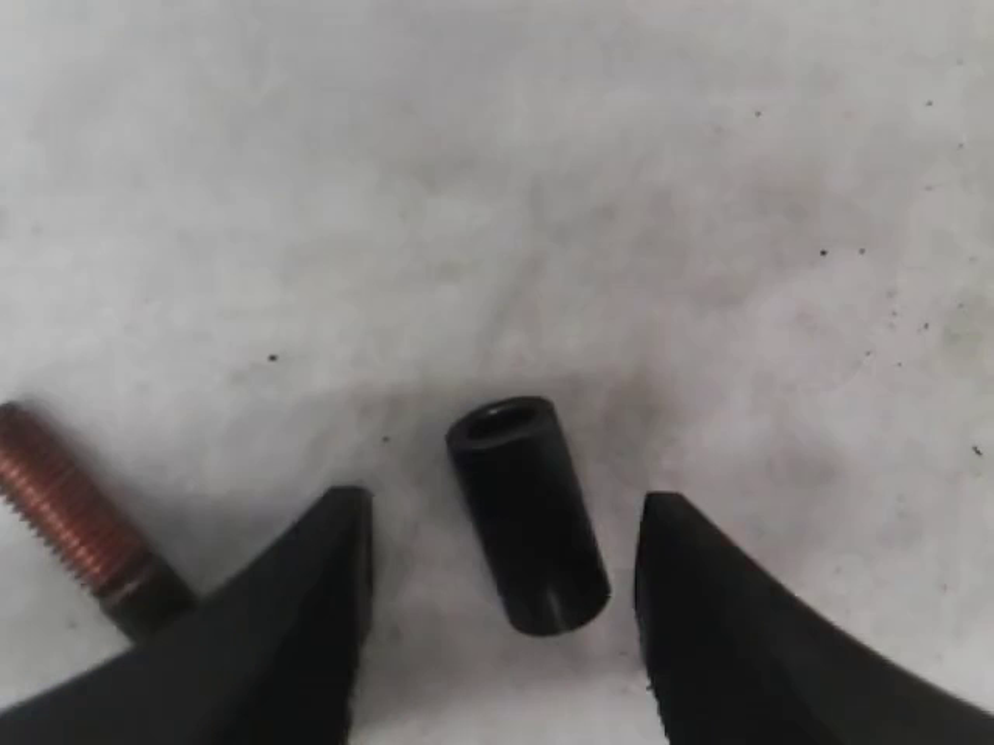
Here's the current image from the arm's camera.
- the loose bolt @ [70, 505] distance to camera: 10.4 centimetres
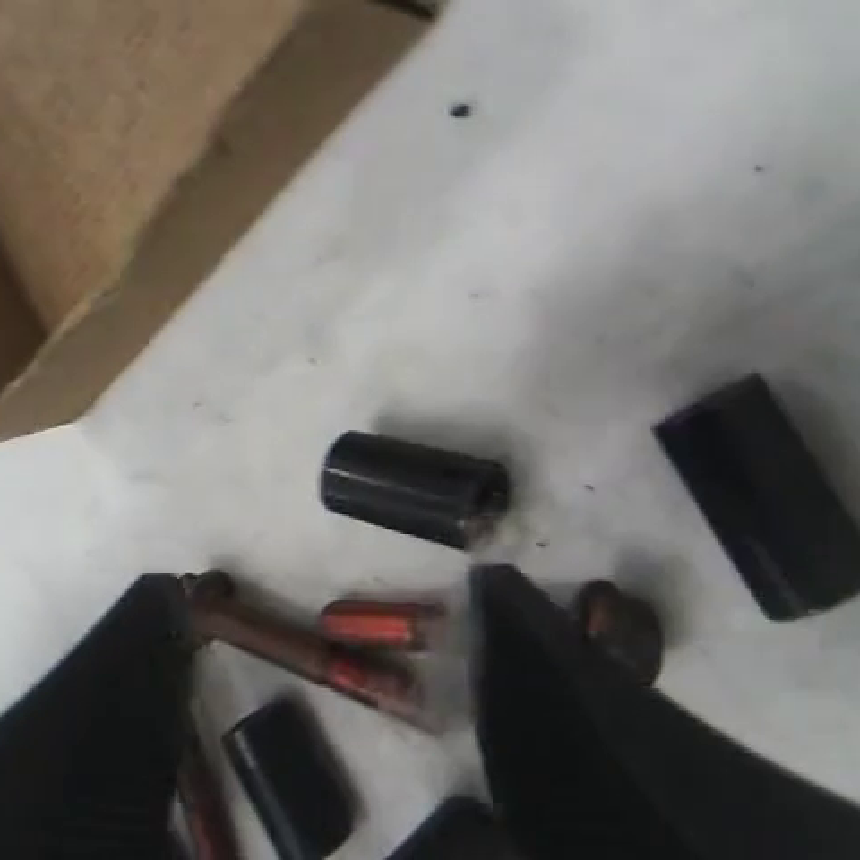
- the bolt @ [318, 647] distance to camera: 20.0 centimetres
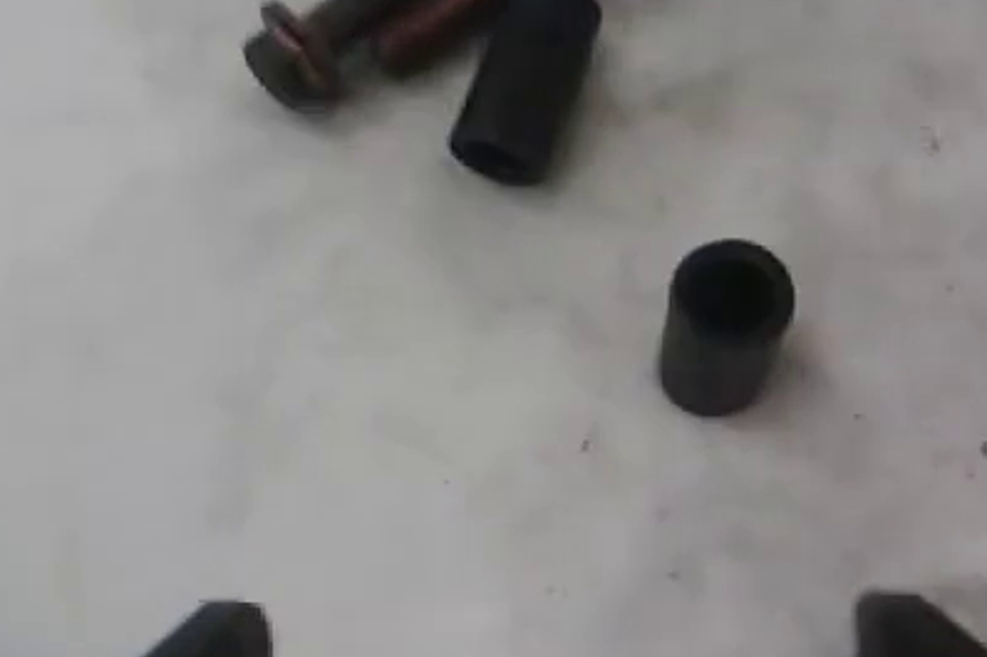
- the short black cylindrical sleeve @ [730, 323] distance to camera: 18.7 centimetres
